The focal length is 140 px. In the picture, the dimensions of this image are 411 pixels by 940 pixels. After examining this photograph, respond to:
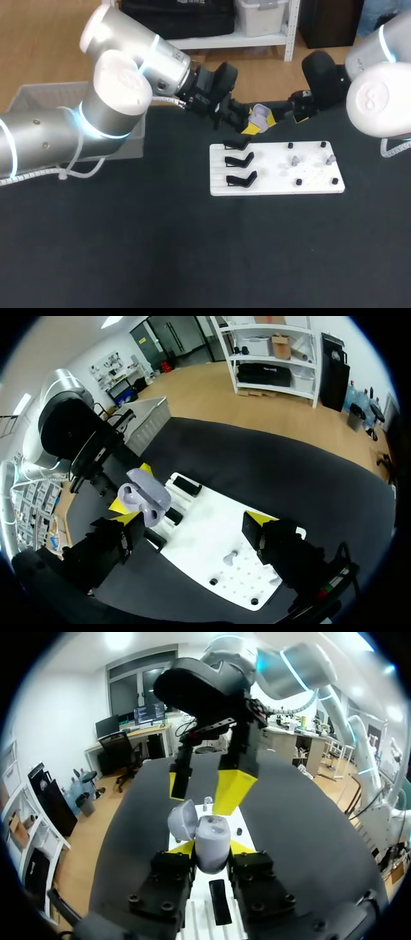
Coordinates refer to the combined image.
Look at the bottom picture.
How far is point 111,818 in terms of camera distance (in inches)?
51.62

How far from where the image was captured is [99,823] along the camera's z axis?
1223 mm

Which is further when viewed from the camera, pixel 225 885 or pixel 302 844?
pixel 302 844

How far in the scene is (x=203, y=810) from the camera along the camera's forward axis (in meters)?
0.313

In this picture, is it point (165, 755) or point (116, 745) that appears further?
point (165, 755)

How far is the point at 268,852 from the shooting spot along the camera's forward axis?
20.9 centimetres

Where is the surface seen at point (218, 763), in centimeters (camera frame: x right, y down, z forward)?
(5.2, -9.5, 54.6)

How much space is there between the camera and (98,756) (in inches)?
83.46

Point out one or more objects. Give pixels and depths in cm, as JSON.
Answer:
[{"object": "pale lavender earbud case", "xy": [212, 839], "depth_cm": 7.5}]

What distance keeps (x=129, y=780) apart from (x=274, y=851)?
233.7 cm

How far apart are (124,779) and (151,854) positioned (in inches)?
84.97

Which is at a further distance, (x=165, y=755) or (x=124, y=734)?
(x=165, y=755)

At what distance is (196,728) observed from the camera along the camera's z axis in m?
0.170

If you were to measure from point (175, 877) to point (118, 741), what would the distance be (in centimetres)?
183.4

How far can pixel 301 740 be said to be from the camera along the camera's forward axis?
57.78 inches

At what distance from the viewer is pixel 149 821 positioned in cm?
29.8

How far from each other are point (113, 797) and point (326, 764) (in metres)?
4.113

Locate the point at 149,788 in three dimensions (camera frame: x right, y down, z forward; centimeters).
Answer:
(-18.8, 0.8, 42.1)
